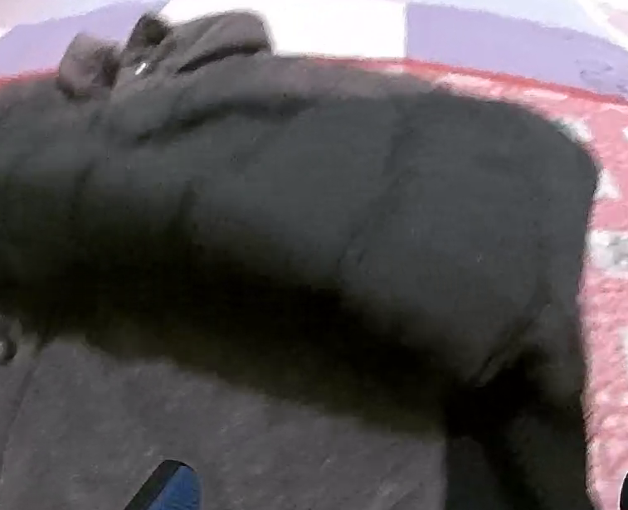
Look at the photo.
Q1. Which is farther away in this picture, the surface at 443,73 or the surface at 56,26?
1: the surface at 443,73 2: the surface at 56,26
A1. 2

Q2. does the camera sit more than 100 centimeters from the surface at 50,25
1: Yes 2: No
A2. 2

Q3. Say which is nearer to the lens: the surface at 239,359 or the surface at 455,27.
1: the surface at 239,359 2: the surface at 455,27
A3. 1

Q4. What's nearer the camera in this picture, the surface at 113,66 or the surface at 187,4?
1: the surface at 187,4 2: the surface at 113,66
A4. 2

Q5. How far apart are the surface at 455,27 and the surface at 113,66 in real space, point to point?
1: 13 centimeters 2: 7 centimeters 3: 21 centimeters 4: 36 centimeters
A5. 4

